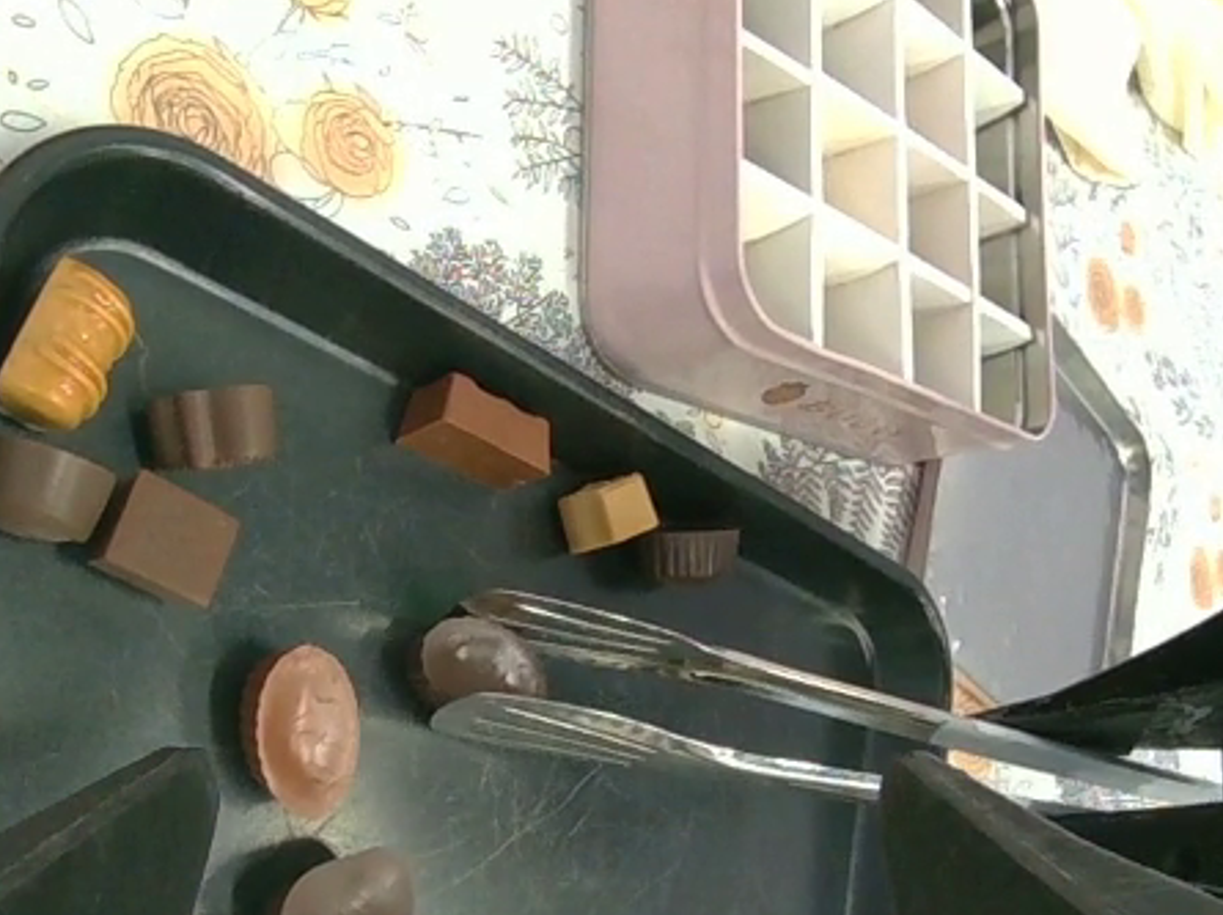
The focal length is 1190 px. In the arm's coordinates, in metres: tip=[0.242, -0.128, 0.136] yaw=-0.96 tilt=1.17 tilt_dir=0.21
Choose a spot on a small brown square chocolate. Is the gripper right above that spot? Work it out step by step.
Small brown square chocolate: pixel (166, 548)
Spot straight below the gripper: (131, 775)
Error right in the picture: about -0.003 m
Error up in the picture: about 0.045 m
Picture right, in the arm's axes = (cos(yaw), sin(yaw)) = (cos(-0.96), sin(-0.96)) = (0.574, -0.819)
Picture up, in the arm's axes = (-sin(yaw), cos(yaw)) = (0.819, 0.574)
Move = error right * picture right + error up * picture up = -0.003 * (0.574, -0.819) + 0.045 * (0.819, 0.574) = (0.035, 0.028) m
New position = tip + move = (0.242, -0.128) + (0.035, 0.028) = (0.277, -0.100) m
Distance to move = sqrt(0.035^2 + 0.028^2) = 0.045 m
Lined up (within 0.02 m)? 0.045 >= 0.02, so no
